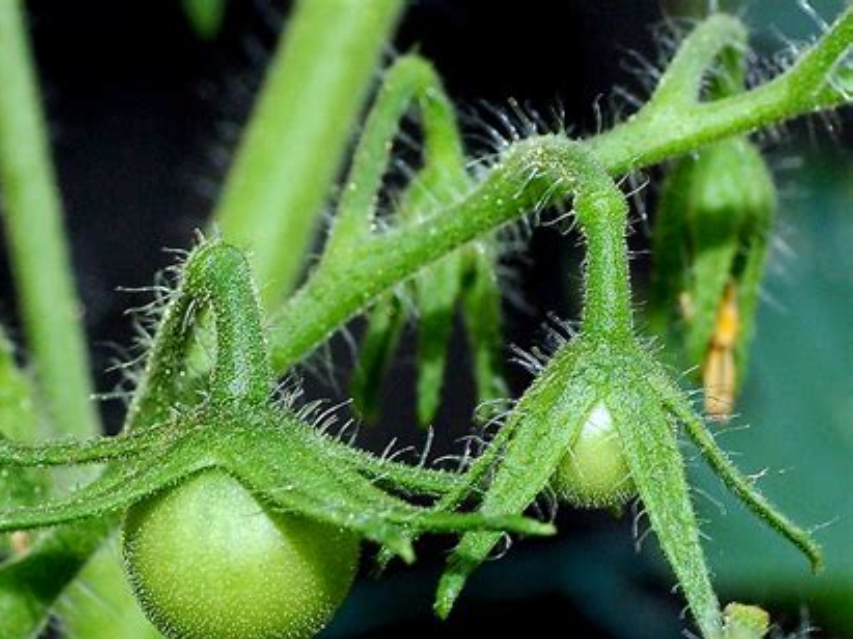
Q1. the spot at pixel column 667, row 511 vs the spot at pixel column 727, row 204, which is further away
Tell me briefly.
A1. The spot at pixel column 727, row 204 is the more distant one.

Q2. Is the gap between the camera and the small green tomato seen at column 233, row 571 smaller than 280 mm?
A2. Yep.

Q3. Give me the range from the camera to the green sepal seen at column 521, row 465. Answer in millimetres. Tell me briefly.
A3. I'd say 127 mm.

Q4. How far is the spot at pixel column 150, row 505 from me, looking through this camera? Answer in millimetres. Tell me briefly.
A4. It's 126 mm away.

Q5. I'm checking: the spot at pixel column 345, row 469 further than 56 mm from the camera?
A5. Yep.

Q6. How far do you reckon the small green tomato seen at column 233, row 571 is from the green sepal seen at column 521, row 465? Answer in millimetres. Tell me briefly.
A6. The distance is about 14 mm.

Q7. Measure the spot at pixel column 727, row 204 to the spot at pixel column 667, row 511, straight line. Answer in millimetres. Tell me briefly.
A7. Best guess: 43 mm.

